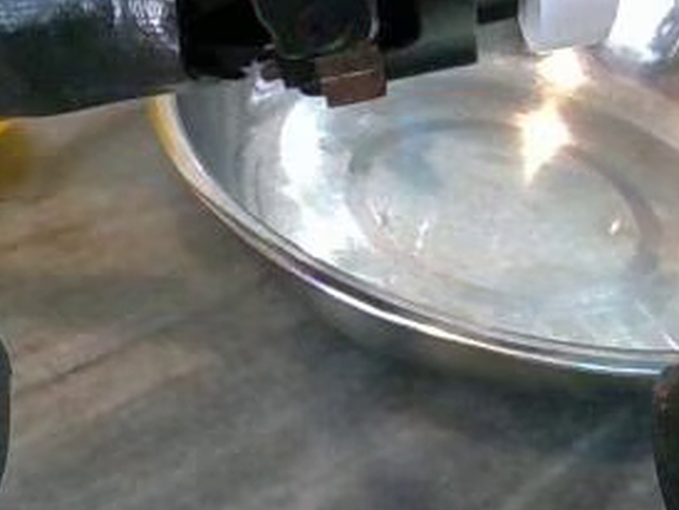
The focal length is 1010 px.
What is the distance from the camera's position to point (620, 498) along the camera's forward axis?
0.177 metres

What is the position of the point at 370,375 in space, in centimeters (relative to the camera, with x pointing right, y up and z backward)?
(0.6, -2.3, -19.1)

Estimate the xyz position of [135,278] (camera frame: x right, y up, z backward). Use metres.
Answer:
(-0.041, -0.005, -0.202)

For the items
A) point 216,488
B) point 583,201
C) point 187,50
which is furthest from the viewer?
point 583,201

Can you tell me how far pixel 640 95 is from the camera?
0.850ft

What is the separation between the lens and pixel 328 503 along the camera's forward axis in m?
0.167

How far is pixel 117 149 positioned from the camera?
0.234 meters

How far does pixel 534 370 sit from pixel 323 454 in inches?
1.53

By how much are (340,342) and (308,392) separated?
15 mm

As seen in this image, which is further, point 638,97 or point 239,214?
point 638,97

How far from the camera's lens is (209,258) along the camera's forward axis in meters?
0.209

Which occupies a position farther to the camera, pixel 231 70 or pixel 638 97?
pixel 638 97

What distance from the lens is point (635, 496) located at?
178 millimetres

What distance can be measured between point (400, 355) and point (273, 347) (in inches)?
0.97

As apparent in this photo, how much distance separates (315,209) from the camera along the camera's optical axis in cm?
22.1

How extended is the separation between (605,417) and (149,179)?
0.110m

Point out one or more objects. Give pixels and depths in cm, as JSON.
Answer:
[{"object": "steel dish", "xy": [578, 204], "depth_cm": 23.4}]

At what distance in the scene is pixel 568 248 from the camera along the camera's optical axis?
22.3cm
